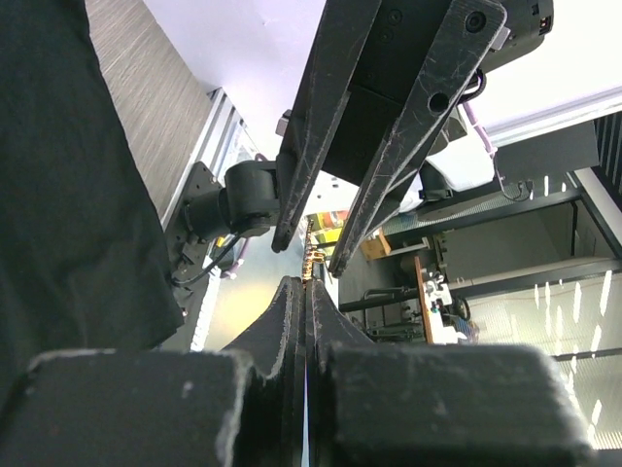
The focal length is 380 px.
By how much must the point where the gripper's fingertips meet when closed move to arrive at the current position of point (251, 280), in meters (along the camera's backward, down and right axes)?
(-0.501, 0.058, -0.100)

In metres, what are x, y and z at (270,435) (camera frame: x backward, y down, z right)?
(-0.054, 0.028, -0.006)

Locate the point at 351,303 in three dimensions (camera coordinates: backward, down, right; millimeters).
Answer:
(-3244, 572, 333)

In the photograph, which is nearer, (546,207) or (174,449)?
(174,449)

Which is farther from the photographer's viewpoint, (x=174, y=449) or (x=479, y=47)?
(x=479, y=47)

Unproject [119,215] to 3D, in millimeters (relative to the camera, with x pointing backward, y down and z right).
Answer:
(-412, -22, -210)

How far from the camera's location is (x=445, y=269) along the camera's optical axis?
415.5 centimetres

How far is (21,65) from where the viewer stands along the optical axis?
0.353 meters

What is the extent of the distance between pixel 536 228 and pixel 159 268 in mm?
4486

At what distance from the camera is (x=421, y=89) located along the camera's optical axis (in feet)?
0.501

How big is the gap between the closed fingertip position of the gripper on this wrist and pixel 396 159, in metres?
0.062

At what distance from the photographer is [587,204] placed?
3.877 meters

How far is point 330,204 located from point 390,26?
1.100ft

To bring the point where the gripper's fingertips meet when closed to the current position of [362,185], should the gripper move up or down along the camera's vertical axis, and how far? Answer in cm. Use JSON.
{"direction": "up", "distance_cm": 3.8}

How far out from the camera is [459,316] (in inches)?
127.46

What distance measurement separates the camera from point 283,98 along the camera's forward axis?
29.29 inches

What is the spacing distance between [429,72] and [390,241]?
169.23 inches

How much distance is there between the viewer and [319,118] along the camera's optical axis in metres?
0.154

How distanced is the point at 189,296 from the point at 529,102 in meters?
0.683

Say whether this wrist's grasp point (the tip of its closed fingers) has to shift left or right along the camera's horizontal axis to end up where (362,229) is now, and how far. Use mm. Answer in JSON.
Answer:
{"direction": "right", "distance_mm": 23}

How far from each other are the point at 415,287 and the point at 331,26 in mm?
3244

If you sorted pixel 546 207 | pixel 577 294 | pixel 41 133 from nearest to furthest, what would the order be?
pixel 41 133, pixel 577 294, pixel 546 207

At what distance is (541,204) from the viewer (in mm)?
4027

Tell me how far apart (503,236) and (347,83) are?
4.516m

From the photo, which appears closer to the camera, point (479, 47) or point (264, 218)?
point (479, 47)

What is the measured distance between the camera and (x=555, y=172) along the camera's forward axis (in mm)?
866

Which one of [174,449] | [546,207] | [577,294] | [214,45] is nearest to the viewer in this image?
[174,449]
